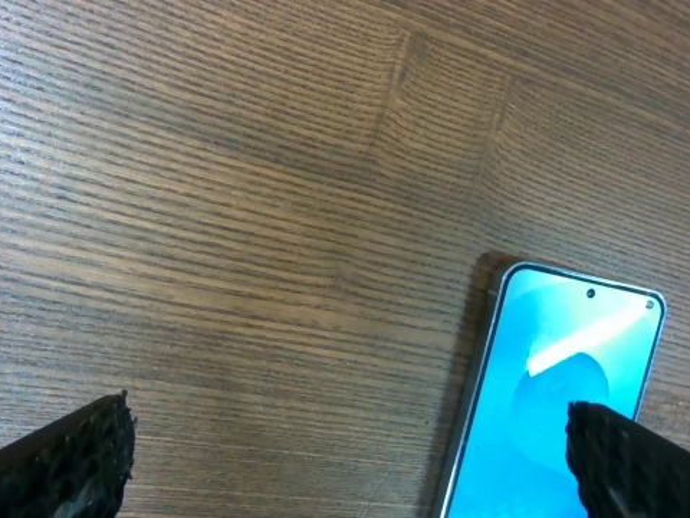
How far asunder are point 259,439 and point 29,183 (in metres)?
0.095

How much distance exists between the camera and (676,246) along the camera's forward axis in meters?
0.175

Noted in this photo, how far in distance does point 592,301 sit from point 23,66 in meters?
0.180

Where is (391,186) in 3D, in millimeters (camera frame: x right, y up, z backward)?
(14, 22, -144)

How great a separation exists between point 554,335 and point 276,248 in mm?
97

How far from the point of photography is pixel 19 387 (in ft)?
0.410

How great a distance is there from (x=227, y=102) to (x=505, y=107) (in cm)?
8.7

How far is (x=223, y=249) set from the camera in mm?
134

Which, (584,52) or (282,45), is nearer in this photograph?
(282,45)

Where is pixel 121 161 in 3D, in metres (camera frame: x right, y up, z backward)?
(-0.059, 0.026, -0.125)

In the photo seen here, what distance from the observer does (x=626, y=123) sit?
0.534 ft

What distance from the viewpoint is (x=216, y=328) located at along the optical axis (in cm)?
13.6

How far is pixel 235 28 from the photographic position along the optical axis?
0.419 feet

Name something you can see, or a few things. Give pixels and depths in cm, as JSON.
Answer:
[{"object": "phone", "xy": [552, 396], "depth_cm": 15.8}]

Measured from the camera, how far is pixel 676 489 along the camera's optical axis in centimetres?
6.6

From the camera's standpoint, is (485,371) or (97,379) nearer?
(97,379)

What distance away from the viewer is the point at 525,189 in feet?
0.511

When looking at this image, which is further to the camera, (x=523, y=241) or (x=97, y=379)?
(x=523, y=241)
